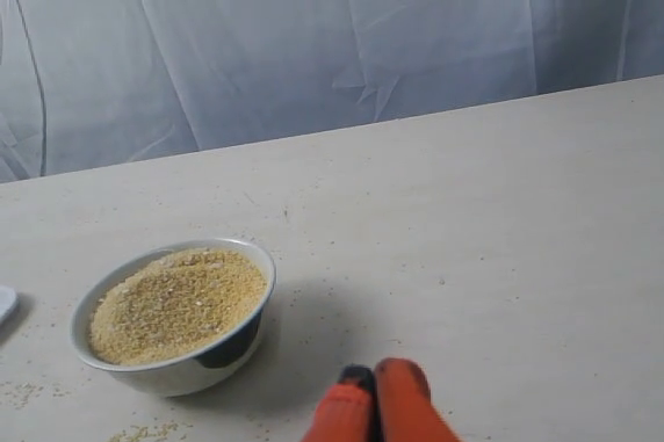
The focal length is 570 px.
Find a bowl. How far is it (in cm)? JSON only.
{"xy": [197, 370], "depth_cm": 31.9}
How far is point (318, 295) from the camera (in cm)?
42.3
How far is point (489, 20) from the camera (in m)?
0.713
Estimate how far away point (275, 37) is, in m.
0.719
